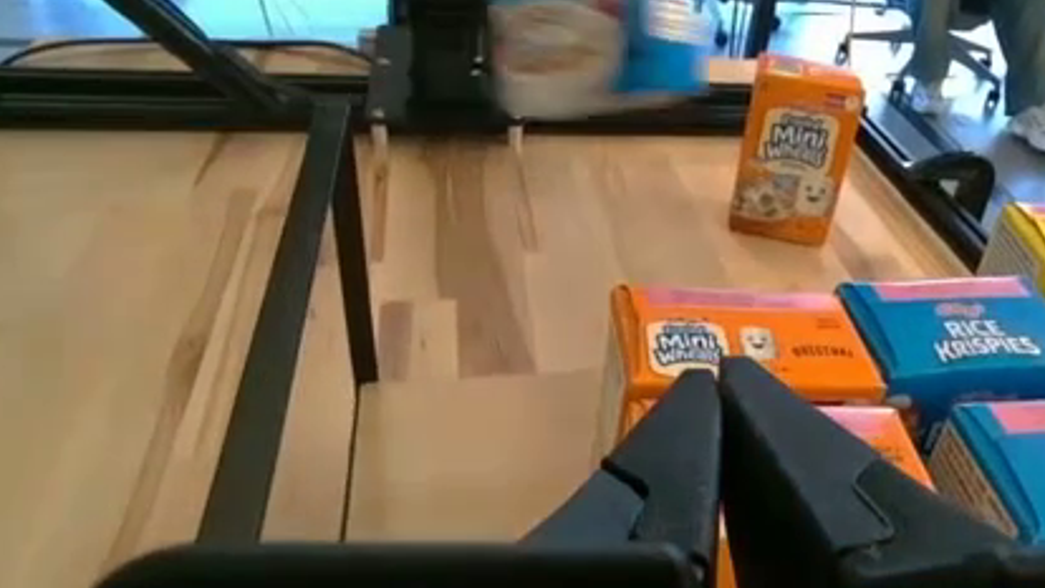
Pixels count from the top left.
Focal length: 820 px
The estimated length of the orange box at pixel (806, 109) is 0.127m.
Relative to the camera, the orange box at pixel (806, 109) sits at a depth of 0.546m.
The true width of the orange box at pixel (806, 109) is 0.074m.
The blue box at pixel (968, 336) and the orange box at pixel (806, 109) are 0.326m apart.
